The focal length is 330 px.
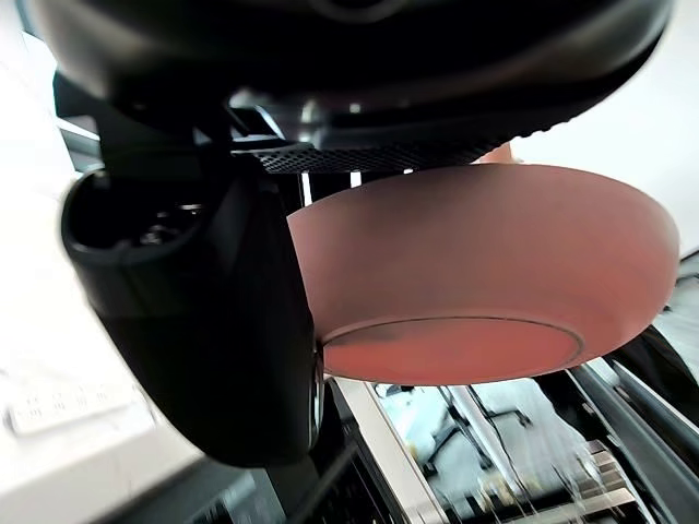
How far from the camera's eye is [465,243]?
3.27 inches

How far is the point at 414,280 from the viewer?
85 millimetres

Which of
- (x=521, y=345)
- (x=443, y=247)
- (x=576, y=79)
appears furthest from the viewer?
(x=521, y=345)

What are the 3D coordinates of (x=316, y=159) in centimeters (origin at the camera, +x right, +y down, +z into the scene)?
(-0.9, -2.5, 7.8)

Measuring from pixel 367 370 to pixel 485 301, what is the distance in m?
0.116

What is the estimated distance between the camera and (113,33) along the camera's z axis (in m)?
0.042

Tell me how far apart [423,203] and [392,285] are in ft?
0.073

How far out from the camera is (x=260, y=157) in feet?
0.236

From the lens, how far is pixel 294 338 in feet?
0.220

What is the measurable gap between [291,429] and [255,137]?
60mm

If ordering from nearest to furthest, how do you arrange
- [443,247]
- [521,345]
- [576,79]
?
[576,79]
[443,247]
[521,345]

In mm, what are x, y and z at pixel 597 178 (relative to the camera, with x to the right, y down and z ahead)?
(63, -23, 86)

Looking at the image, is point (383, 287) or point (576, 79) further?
point (383, 287)

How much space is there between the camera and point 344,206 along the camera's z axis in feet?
0.295

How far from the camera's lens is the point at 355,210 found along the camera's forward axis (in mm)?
89

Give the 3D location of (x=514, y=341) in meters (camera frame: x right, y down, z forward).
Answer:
(0.076, 0.035, 0.159)

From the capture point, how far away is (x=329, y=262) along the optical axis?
9.1cm

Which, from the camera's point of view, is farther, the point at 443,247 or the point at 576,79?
the point at 443,247

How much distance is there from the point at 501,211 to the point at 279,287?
0.058 m

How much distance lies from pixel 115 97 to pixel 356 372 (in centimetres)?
16.8

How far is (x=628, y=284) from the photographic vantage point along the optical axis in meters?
0.096

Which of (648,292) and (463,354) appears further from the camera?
(463,354)

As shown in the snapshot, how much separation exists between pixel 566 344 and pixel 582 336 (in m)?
0.035
